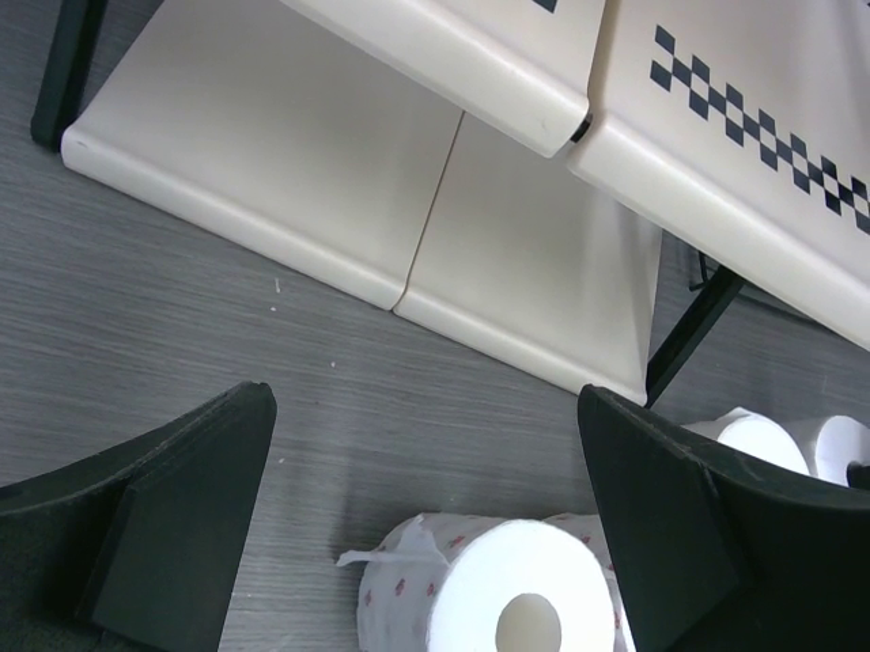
- What is the projected distance from the fingertips to the bare white paper towel roll at 832,442 along the approach direction?
(a) 9.7 inches
(b) 43.6 inches
(c) 20.6 inches
(d) 4.6 inches
- (d) 4.6 inches
- Does the bare white paper towel roll at 832,442 lie on the left-hand or right-hand side of the gripper?
(a) right
(b) left
- (a) right
